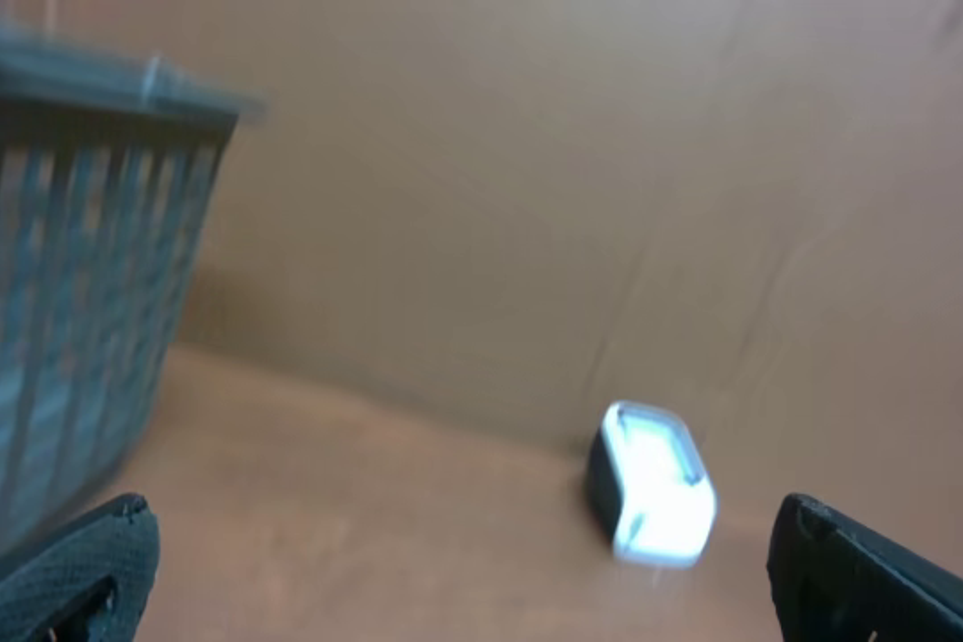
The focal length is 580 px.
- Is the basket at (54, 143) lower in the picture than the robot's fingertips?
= no
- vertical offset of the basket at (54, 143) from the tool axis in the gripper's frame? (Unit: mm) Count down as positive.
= -39
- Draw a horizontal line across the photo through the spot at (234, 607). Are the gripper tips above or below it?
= above
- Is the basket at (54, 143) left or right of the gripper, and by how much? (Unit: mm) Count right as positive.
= -146
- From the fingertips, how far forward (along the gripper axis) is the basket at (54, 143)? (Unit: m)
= 0.147
